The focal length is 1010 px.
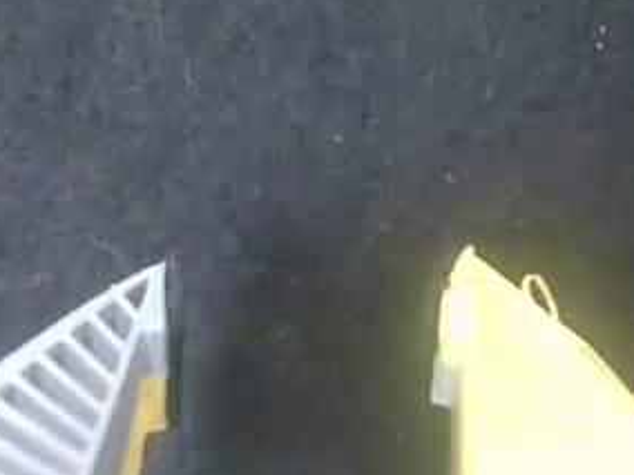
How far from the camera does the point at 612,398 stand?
0.107 metres

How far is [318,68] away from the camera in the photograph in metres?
0.136

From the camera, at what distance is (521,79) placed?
0.454ft

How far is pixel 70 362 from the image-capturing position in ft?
0.363

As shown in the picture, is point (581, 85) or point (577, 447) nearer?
point (577, 447)

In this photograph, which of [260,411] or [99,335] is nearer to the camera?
[99,335]

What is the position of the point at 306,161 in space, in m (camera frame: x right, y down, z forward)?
(-0.001, -0.010, 0.137)

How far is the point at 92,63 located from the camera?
13.3 centimetres

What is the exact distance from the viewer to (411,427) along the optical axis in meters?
0.142

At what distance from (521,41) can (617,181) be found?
0.077ft

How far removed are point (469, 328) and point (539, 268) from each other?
0.026 metres

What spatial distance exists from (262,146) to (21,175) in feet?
0.106

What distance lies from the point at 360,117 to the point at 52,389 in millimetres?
55

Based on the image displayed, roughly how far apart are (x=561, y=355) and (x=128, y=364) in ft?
0.155

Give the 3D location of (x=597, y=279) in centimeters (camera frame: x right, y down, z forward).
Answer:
(3.8, 0.6, 14.2)

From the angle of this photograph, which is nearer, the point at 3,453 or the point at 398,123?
the point at 3,453

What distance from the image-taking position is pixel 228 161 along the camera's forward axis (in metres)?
0.136

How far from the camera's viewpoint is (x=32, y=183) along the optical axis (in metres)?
0.134

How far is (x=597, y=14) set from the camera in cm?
13.8

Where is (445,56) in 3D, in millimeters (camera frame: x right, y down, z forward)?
(17, -25, 137)

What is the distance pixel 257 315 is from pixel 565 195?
0.148ft
